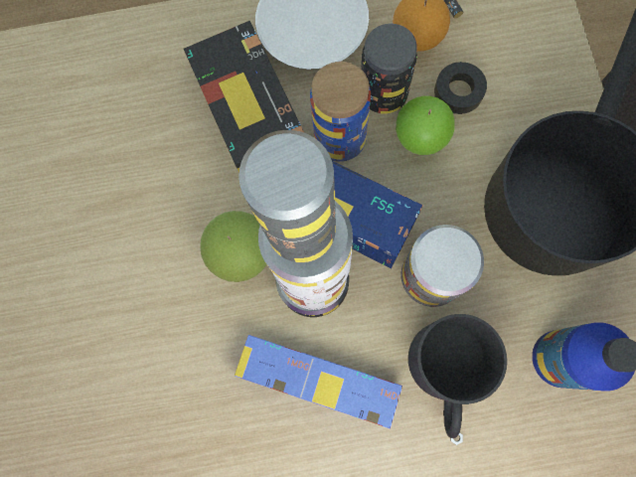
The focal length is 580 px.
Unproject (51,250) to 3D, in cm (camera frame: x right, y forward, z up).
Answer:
(-33.2, 71.8, -1.5)

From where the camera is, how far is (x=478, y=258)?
0.584m

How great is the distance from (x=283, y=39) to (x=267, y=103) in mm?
115

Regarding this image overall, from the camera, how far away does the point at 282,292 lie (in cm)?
66.0

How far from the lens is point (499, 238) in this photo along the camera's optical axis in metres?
0.678

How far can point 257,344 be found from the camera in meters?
0.645

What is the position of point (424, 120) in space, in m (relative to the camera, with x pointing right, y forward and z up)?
(0.124, 0.669, 0.136)

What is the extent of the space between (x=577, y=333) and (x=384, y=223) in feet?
0.729

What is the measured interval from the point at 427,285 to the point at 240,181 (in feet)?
1.026

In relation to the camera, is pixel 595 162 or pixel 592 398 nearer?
pixel 592 398

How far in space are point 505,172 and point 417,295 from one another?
0.163m

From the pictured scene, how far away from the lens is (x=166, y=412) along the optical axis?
66.9 cm

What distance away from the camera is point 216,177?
73.1 centimetres

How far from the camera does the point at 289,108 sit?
707 millimetres

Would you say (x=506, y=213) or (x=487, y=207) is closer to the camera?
(x=506, y=213)

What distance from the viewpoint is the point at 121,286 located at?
0.704 metres

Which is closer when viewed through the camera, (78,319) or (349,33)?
(78,319)
